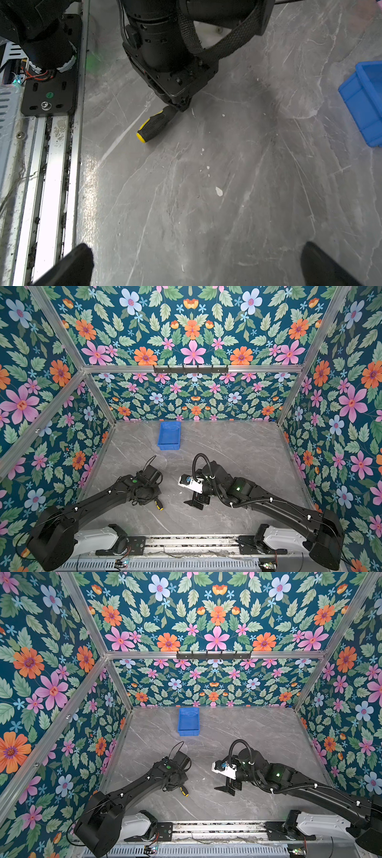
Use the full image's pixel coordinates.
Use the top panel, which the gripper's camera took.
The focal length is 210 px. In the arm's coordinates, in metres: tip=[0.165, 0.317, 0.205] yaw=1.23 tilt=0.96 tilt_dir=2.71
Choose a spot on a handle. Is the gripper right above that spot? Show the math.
Handle: pixel (153, 124)
Spot straight below the gripper: (168, 251)
Error right in the image ≈ -0.029 m
Error up in the image ≈ 0.153 m
Image right, in the arm's axes = (cos(yaw), sin(yaw)) = (cos(1.23), sin(1.23)) = (0.334, 0.942)
Image up, in the arm's axes = (-sin(yaw), cos(yaw)) = (-0.942, 0.334)
Move = error right × image right + error up × image up = -0.029 × (0.334, 0.942) + 0.153 × (-0.942, 0.334) = (-0.154, 0.024) m
Target = tip + move = (0.165, 0.317) + (-0.154, 0.024) = (0.011, 0.341) m
Distance to move = √((-0.154)² + 0.024²) = 0.156 m
Lined up (within 0.02 m)? 0.156 ≥ 0.02, so no
